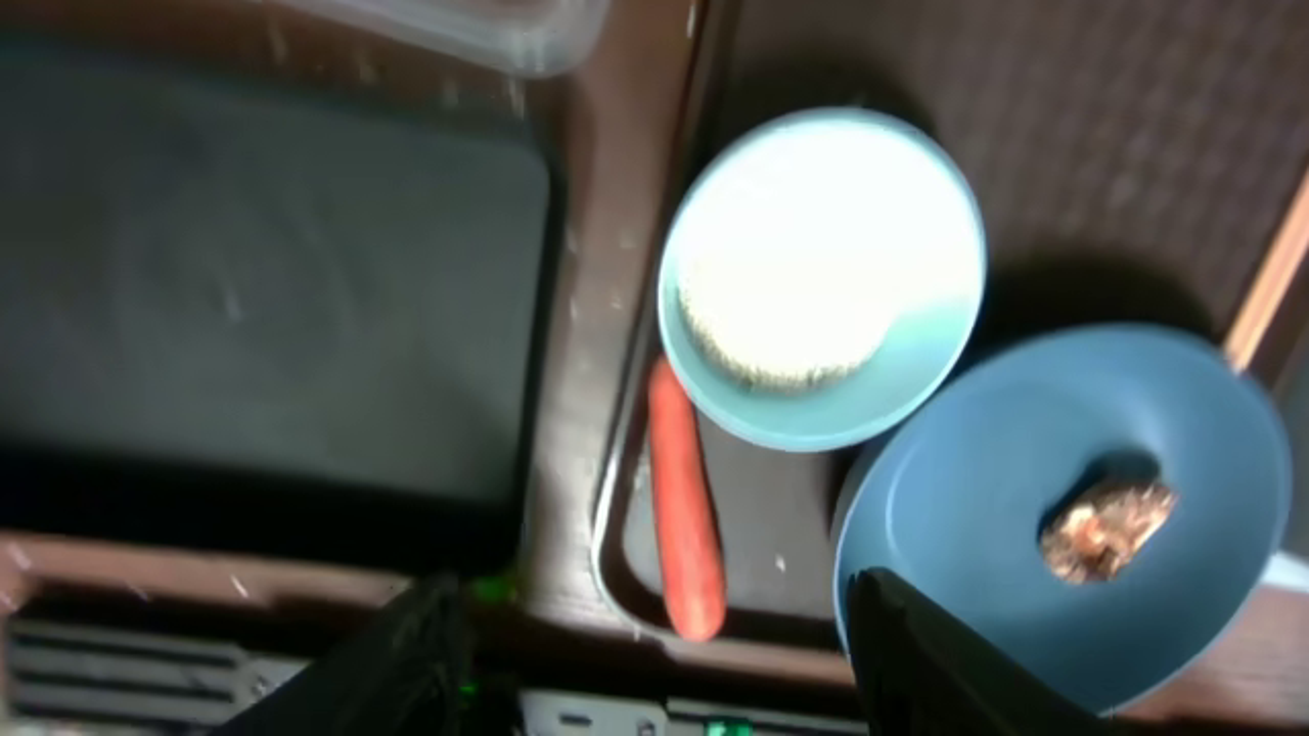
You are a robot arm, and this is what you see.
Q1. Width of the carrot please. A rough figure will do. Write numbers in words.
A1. One inch

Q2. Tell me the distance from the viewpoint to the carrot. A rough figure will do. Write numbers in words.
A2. Twelve inches

